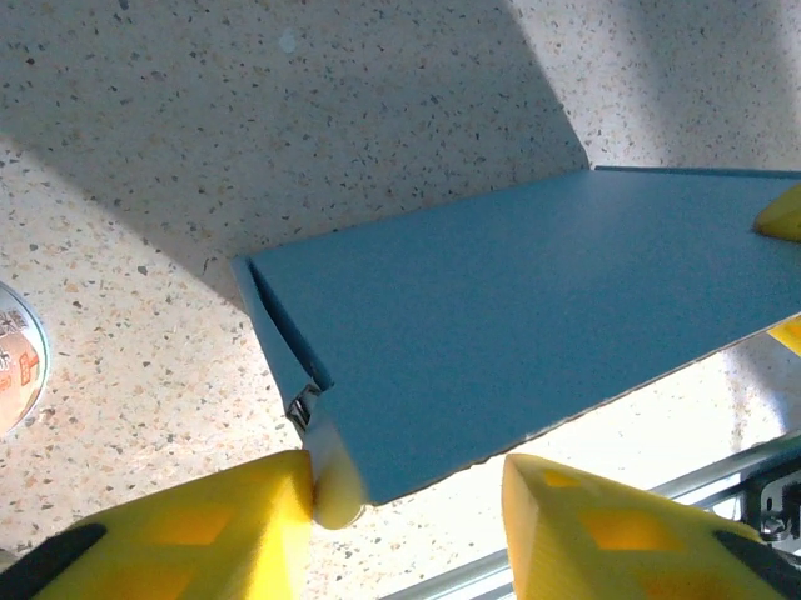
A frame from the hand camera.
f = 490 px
**Question:** Relative to the gripper, is the can near (23, 343) on the left?
**Answer:** yes

**Question:** Along the tool's pointing axis, how far past the tip is the can near (23, 343), in cm?
**Answer:** about 7.6 centimetres

